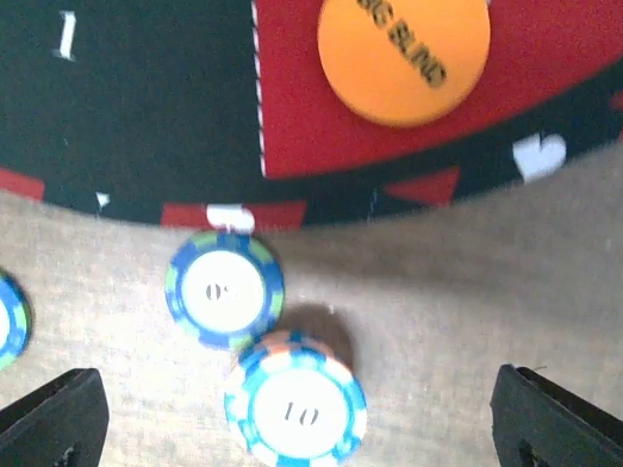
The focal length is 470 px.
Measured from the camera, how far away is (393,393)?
0.525 feet

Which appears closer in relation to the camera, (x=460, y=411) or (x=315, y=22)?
(x=315, y=22)

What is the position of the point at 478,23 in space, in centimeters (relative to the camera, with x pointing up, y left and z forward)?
(6.0, -4.7, 13.2)

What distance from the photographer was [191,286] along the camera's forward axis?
15.3cm

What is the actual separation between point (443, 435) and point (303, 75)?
0.422 feet

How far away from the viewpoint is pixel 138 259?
0.155 metres

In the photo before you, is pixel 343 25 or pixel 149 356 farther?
pixel 149 356

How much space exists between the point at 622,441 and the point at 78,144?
6.05 inches

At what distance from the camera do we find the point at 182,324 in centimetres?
15.5

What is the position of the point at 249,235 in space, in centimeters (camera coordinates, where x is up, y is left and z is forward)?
(-0.1, 2.0, 15.1)

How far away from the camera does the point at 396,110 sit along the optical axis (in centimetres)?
13.7

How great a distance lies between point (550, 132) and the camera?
0.460 feet

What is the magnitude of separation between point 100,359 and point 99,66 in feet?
0.327

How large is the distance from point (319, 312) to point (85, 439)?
8.4cm

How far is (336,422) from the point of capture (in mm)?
142

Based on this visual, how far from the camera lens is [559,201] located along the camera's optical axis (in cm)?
14.6

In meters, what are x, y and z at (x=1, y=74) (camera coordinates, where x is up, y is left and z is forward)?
(0.051, 0.099, 0.143)

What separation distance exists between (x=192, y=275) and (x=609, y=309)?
135 mm

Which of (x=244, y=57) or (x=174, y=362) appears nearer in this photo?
(x=244, y=57)

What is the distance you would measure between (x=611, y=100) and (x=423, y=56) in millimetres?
57

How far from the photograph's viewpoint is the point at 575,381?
6.17 inches
